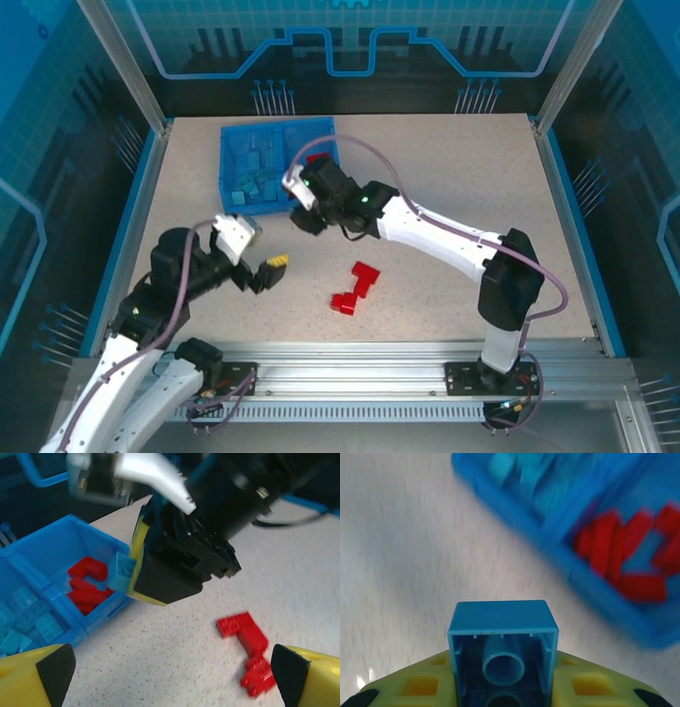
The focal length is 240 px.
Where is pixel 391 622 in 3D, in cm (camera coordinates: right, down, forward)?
(-14.0, 5.0, 28.0)

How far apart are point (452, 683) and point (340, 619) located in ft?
0.923

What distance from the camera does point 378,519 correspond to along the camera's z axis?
318mm

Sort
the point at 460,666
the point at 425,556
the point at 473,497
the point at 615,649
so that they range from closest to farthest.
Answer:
the point at 460,666 < the point at 615,649 < the point at 425,556 < the point at 473,497

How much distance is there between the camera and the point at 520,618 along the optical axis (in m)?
0.079

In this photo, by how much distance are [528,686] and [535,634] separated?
18mm

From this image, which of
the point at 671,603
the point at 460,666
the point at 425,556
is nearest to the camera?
the point at 460,666

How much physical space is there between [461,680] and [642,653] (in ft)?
0.905

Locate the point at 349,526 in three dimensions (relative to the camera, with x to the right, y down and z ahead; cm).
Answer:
(-21.5, -7.2, 31.3)

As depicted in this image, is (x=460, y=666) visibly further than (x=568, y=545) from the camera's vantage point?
No

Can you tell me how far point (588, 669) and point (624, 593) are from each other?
0.735ft

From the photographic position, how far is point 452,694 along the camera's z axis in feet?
0.205

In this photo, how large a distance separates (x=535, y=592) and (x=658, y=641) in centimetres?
13.5

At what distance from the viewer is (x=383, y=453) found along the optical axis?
0.351m

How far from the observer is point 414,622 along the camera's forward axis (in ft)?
0.923

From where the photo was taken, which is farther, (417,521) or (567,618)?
(417,521)

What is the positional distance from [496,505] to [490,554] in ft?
0.219

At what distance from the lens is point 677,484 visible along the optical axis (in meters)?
0.327

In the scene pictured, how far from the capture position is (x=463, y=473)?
0.281 m

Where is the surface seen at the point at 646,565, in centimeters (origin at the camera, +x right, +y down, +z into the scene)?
(17.4, -1.9, 31.4)

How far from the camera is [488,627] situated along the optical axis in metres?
0.072

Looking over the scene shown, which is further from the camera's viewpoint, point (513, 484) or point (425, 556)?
point (513, 484)

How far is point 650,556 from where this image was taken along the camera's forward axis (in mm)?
319
